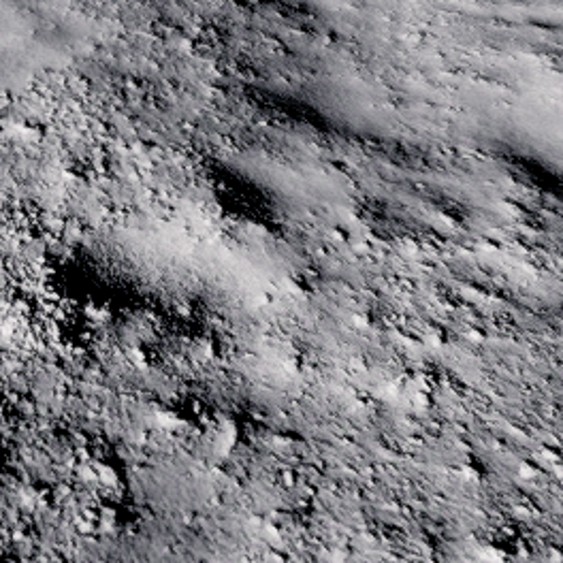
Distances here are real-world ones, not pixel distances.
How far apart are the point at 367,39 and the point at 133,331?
3967 millimetres

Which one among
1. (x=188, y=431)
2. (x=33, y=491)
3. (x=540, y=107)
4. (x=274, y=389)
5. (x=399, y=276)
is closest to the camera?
(x=33, y=491)

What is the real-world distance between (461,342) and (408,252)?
2.30 ft

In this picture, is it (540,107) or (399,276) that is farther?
(540,107)

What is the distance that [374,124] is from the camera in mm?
4838

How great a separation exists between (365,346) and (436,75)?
316cm

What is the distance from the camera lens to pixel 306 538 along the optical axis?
7.97 ft

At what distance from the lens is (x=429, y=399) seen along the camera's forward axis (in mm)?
2969

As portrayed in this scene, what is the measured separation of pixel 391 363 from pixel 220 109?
7.85 feet

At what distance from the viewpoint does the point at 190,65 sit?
5.15 meters

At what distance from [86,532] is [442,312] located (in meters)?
1.92

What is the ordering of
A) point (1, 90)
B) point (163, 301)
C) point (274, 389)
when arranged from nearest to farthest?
1. point (274, 389)
2. point (163, 301)
3. point (1, 90)

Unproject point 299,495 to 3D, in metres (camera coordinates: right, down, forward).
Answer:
(0.07, 0.80, 2.57)

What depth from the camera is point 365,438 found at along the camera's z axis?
280cm

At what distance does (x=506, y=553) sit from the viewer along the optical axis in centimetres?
240

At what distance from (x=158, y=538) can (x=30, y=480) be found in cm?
55

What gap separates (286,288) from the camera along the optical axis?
3.42 meters

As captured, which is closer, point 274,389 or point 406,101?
point 274,389

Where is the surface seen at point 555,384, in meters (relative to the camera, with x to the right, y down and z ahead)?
(1.22, 0.46, 3.03)

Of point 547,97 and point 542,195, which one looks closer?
point 542,195

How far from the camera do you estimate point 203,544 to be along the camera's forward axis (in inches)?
94.0

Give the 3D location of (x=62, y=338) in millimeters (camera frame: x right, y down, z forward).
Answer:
(-1006, 260, 3152)

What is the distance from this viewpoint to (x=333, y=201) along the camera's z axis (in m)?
4.05
